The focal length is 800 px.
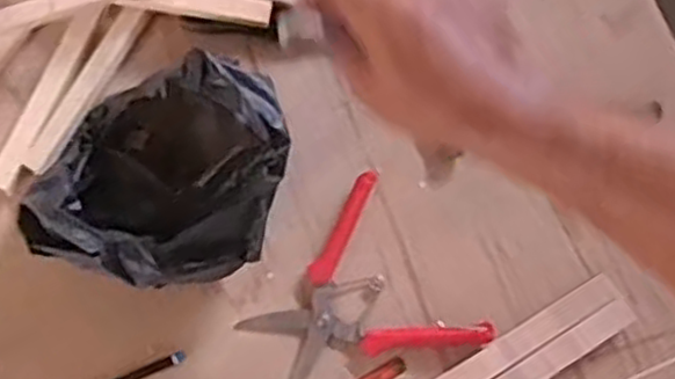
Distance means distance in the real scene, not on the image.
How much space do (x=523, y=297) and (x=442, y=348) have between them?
78 mm

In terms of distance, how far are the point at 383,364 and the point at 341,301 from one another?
5.6 cm

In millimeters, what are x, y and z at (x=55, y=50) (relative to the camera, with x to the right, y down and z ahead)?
(-240, -118, 661)

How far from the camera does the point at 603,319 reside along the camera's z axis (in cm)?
65.7

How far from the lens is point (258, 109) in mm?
538

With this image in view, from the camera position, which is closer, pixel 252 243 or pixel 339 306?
pixel 252 243

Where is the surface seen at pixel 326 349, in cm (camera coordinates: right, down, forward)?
(-0.9, 12.4, 63.3)

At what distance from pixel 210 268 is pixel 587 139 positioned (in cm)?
26.3

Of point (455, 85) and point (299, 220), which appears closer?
point (455, 85)

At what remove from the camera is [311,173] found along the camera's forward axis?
0.657 metres

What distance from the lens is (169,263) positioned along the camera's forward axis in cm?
52.9

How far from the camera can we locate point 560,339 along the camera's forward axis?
637 millimetres

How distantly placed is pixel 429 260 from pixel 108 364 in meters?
0.265

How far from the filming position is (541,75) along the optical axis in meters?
0.704

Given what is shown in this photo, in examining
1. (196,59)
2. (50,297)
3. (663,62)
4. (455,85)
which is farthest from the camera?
(663,62)

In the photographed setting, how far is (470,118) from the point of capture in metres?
0.430

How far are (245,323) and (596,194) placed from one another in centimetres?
31.7

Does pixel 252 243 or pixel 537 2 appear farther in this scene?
pixel 537 2

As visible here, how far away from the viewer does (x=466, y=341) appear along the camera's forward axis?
62.4cm

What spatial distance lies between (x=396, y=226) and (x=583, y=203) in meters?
0.256

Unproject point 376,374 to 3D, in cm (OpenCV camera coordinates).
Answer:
(2.9, 14.2, 63.1)

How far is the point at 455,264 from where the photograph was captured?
658 millimetres

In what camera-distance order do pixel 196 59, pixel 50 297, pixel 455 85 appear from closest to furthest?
pixel 455 85 → pixel 196 59 → pixel 50 297
